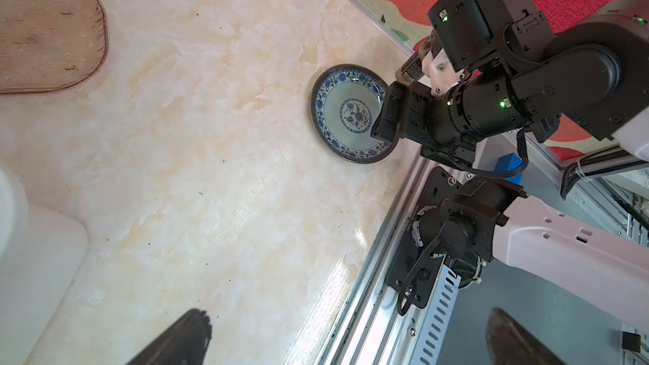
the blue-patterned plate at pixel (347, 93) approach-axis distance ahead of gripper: 386 mm
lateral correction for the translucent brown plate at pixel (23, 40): left
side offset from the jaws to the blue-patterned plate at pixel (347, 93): 9 mm to the right
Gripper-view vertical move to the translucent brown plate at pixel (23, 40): up
